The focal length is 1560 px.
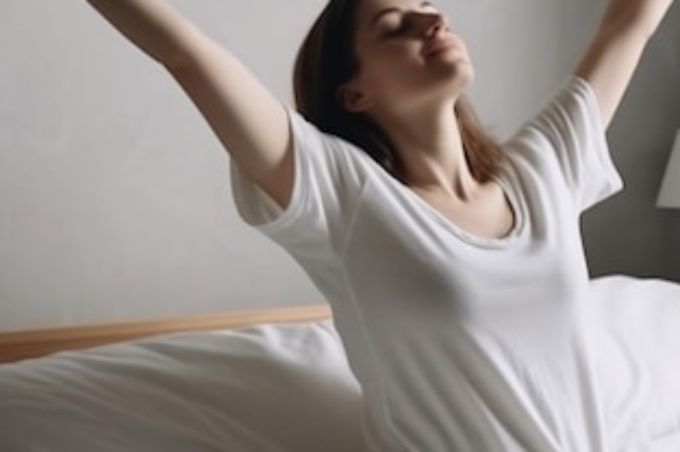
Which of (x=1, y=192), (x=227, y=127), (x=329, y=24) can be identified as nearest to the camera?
(x=227, y=127)

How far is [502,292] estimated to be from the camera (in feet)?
6.47

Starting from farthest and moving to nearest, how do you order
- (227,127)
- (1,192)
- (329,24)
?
1. (1,192)
2. (329,24)
3. (227,127)

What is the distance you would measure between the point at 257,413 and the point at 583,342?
24.6 inches

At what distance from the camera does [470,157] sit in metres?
2.20

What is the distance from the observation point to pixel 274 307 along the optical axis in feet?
10.5

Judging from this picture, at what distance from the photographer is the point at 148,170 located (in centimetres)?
307

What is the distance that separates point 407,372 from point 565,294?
24 centimetres

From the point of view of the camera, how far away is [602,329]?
273 centimetres

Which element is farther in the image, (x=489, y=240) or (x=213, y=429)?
(x=213, y=429)

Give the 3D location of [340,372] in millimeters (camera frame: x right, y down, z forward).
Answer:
(0, 235, 2511)

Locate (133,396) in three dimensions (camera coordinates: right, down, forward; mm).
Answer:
(-326, 269, 2495)

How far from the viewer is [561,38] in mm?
3520

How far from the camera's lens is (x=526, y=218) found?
2083 mm

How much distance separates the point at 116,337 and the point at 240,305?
0.39 m

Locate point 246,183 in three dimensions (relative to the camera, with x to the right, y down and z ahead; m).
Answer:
(-0.11, -0.05, 1.90)

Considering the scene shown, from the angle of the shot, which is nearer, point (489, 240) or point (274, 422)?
point (489, 240)

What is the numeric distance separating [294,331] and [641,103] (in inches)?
54.7

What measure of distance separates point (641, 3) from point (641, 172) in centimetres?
140

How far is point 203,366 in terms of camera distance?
8.29ft

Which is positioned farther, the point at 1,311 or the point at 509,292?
the point at 1,311

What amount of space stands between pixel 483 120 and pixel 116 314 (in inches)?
36.5

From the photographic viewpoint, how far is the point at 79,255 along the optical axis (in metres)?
3.01
